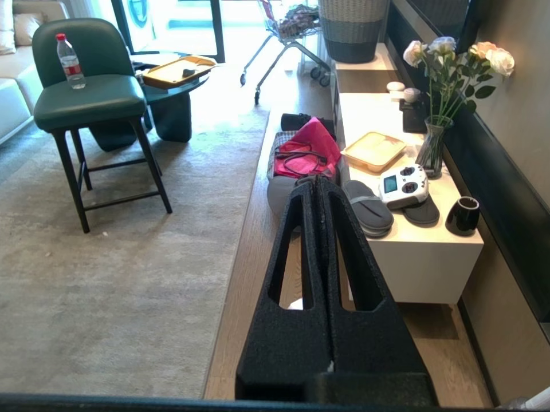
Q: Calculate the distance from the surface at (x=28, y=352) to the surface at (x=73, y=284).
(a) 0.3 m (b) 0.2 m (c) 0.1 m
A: (a) 0.3 m
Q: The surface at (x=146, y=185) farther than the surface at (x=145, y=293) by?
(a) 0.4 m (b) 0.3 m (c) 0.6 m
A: (c) 0.6 m
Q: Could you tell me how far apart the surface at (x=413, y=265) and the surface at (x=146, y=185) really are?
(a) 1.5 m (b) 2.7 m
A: (a) 1.5 m
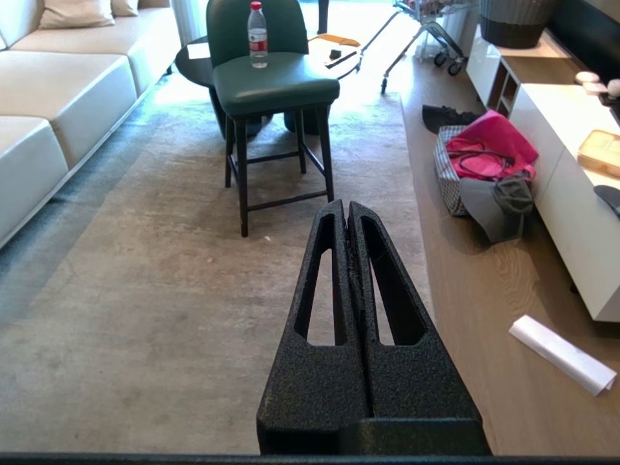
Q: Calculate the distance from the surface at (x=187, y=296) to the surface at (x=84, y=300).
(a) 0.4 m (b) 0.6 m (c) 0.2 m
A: (a) 0.4 m
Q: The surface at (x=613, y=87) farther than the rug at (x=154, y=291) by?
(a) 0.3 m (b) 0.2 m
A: (a) 0.3 m
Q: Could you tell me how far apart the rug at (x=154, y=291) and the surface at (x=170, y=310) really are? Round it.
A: 0.1 m
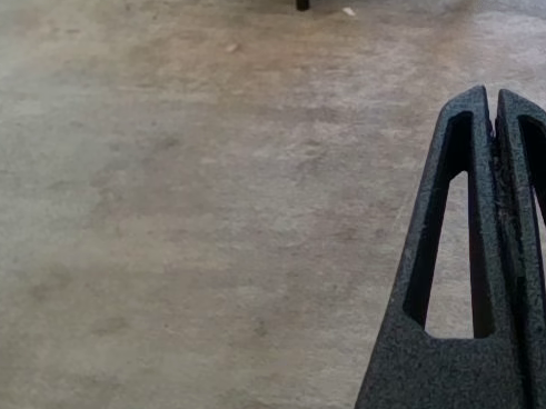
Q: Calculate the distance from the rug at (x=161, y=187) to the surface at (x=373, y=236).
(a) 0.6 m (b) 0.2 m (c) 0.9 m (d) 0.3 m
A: (d) 0.3 m
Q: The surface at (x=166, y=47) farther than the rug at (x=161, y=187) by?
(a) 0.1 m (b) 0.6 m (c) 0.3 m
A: (c) 0.3 m
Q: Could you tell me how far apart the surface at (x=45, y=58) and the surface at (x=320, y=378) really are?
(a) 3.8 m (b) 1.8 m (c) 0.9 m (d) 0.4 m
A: (c) 0.9 m
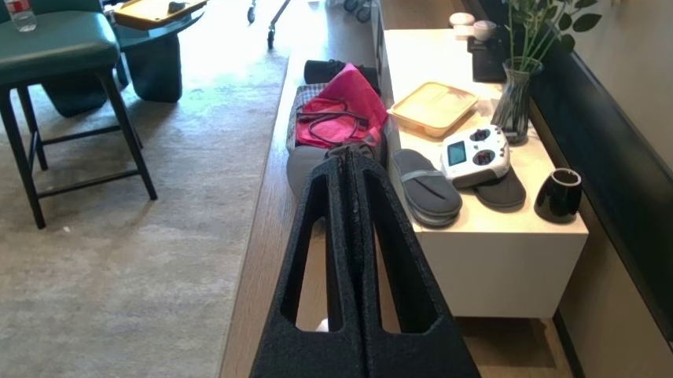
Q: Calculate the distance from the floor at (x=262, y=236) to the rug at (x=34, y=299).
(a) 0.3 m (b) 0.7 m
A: (b) 0.7 m
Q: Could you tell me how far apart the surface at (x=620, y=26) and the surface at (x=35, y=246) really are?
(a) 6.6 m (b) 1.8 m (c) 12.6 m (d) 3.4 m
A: (b) 1.8 m
